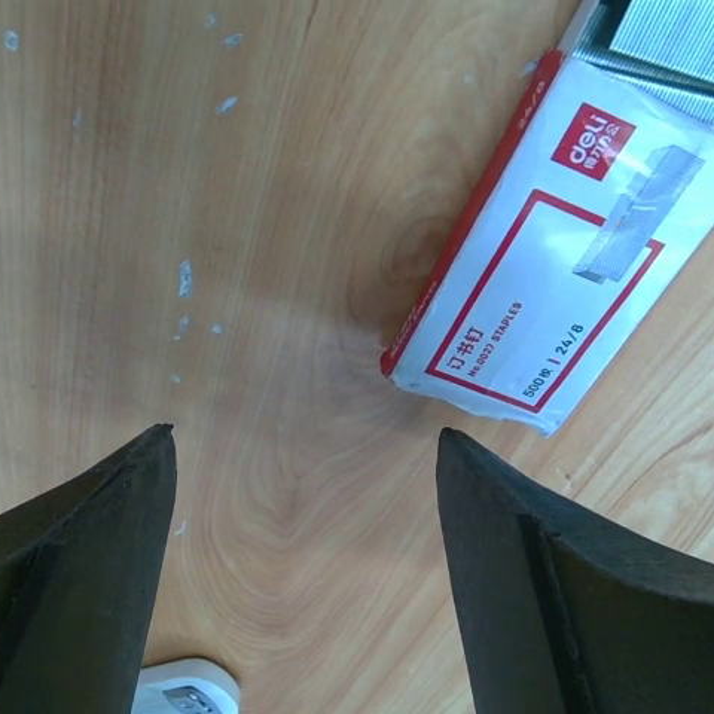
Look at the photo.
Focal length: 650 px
How wide is the red-and-white box where the fingers would close on it? [centimeters] Digits only.
Answer: 4.0
What's the biggest dimension of the red-and-white box? [centimeters] Digits only.
Answer: 6.6
What's the z-distance of the red-and-white box from the camera? [centimeters] Digits only.
Answer: 10.9
